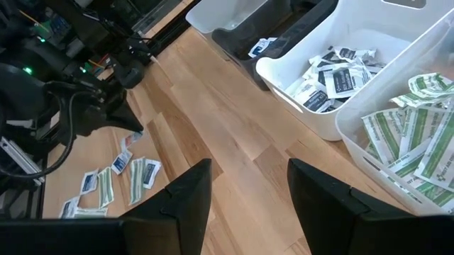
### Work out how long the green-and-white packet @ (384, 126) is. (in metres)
approx. 0.052 m

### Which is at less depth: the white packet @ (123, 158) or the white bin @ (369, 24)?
the white bin

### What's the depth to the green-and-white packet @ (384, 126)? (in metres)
approx. 0.237 m

